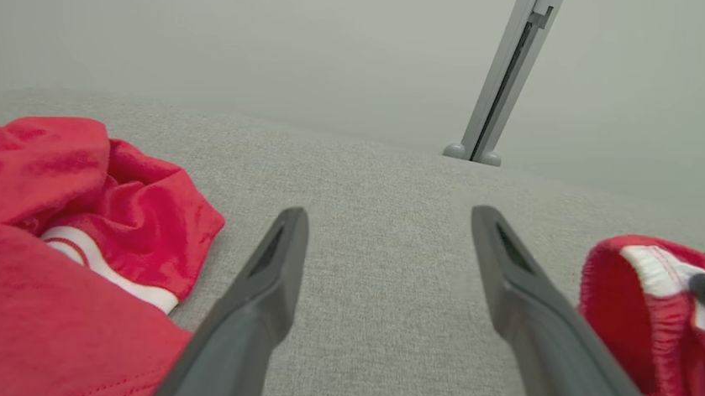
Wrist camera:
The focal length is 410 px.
Prompt: Report the depth value at the point at (327, 23).
Response: ~25.0 inches.

Prompt: From the camera, how far is the point at (187, 268)?
Response: ~8.1 inches.

Prompt: Which has more distance from the camera: the point at (527, 4) or the point at (12, 123)?
Response: The point at (527, 4).

